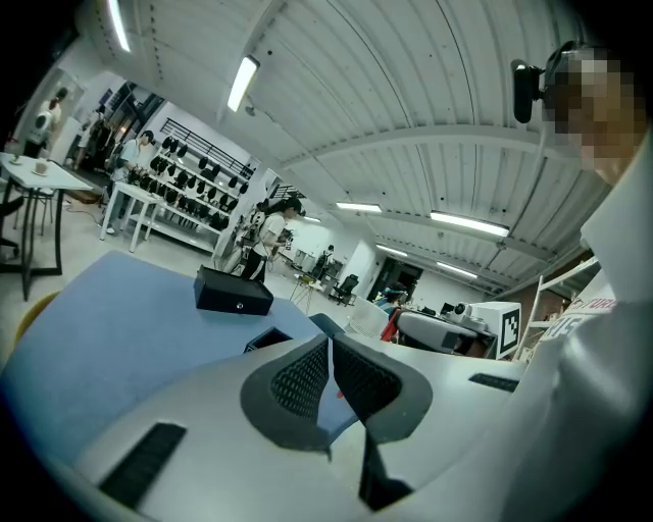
Question: What's the camera depth reading for the flat black box at pixel (232, 294)? Answer in m. Digits only.
Answer: 0.41

Question: What's the camera depth reading for pixel (379, 221)? Answer in m. Digits only.
Answer: 4.06

Question: What's the camera depth reading for pixel (295, 146)? Answer in m. Digits only.
Answer: 2.59

Question: What's the camera depth reading for pixel (195, 347)? Answer in m. Digits only.
Answer: 0.23

Question: What's the camera depth reading for pixel (224, 312)? Answer in m. Digits only.
Answer: 0.40

